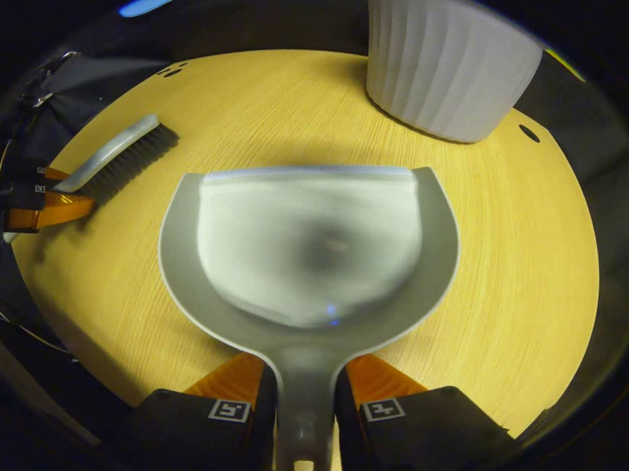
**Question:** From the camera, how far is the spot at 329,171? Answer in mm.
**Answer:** 176 millimeters

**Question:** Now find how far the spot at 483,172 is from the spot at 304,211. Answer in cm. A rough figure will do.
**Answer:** 23 centimeters

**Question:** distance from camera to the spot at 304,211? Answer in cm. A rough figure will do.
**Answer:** 18 centimeters

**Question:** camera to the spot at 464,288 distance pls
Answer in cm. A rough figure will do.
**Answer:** 17 centimeters

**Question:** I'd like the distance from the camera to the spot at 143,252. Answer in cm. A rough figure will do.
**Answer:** 18 centimeters

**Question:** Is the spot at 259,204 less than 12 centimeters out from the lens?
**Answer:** no

